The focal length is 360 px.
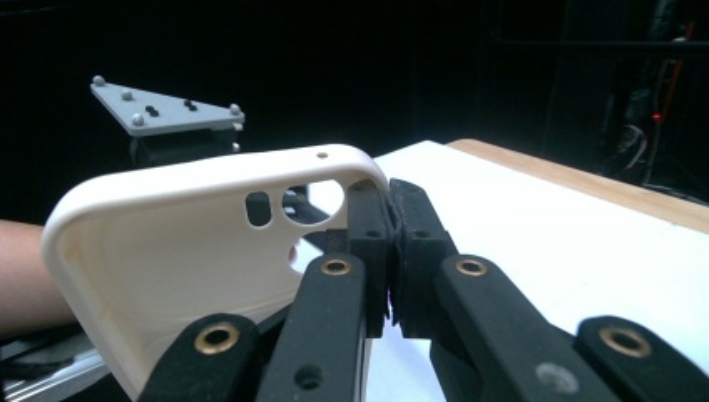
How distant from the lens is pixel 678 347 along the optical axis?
25.4 centimetres

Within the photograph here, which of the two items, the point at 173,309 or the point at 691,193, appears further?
the point at 691,193

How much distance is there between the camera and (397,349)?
281mm

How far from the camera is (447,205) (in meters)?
0.47

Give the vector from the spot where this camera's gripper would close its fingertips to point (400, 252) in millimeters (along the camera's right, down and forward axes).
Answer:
(2, 6, -27)

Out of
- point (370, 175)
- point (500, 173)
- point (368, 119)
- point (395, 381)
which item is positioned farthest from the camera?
point (368, 119)

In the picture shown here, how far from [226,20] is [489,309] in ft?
3.85

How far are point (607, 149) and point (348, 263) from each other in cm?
201.9

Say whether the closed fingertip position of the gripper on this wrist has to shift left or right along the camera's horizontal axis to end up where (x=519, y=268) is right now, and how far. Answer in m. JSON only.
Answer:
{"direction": "right", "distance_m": 0.149}

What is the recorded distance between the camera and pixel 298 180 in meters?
0.10

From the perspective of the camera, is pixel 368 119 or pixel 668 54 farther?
pixel 368 119

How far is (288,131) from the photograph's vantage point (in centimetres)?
126.0

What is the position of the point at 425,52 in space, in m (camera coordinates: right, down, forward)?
(0.299, -0.613, 1.503)

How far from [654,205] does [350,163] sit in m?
0.49

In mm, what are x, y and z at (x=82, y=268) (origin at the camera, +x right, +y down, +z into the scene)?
(-70, 18, 93)

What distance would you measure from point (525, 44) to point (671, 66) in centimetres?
80.9

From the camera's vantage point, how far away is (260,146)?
1.21 meters

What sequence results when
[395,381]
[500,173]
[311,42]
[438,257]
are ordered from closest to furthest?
1. [438,257]
2. [395,381]
3. [500,173]
4. [311,42]

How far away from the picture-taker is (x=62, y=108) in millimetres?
893

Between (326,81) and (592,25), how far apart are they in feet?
3.25

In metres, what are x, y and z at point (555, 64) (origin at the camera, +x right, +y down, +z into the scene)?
(0.723, -0.486, 1.288)

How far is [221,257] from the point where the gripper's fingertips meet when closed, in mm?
54

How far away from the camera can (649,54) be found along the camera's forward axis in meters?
0.96

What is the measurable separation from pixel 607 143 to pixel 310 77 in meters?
1.39

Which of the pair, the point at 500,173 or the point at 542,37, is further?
the point at 542,37

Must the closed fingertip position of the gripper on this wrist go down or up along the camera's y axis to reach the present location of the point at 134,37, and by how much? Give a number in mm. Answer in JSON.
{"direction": "up", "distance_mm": 424}

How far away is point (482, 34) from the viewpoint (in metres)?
1.42
